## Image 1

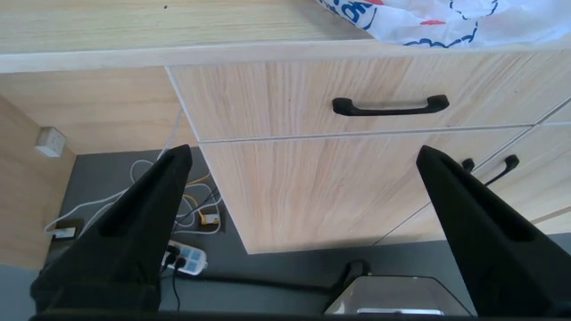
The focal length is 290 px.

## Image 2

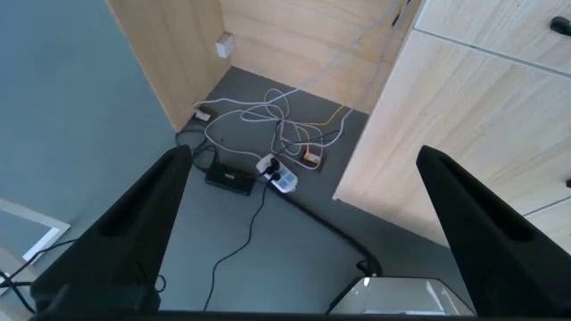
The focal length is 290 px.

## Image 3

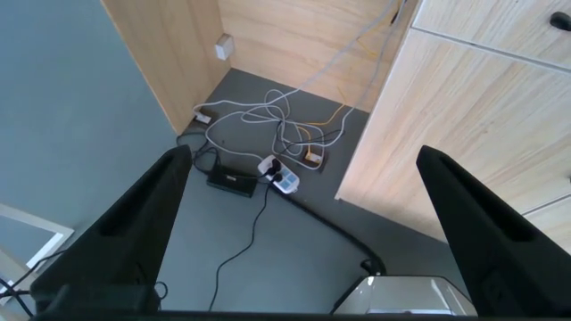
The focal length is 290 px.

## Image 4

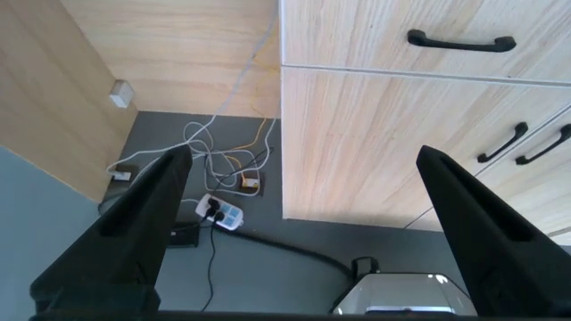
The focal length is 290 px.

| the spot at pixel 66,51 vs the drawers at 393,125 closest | the drawers at 393,125 |
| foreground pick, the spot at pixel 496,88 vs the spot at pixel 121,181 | the spot at pixel 496,88 |
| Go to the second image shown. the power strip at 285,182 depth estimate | 44 inches |
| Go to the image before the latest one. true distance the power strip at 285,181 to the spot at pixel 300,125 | 10 inches |
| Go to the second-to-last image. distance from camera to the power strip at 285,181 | 44 inches |
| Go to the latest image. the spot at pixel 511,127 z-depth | 20 inches |
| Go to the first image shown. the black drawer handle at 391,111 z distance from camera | 12 inches |
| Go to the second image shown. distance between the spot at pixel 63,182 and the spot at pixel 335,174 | 39 inches |
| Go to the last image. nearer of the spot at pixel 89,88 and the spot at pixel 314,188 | the spot at pixel 314,188 |
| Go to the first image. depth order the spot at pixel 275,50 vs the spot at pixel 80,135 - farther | the spot at pixel 80,135 |
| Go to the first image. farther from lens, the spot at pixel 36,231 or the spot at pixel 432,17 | the spot at pixel 36,231 |
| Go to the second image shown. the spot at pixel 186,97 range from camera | 46 inches |
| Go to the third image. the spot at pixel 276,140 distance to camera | 47 inches |
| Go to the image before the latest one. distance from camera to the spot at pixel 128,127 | 46 inches |
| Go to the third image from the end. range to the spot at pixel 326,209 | 43 inches |
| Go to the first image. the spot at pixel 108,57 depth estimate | 9 inches |
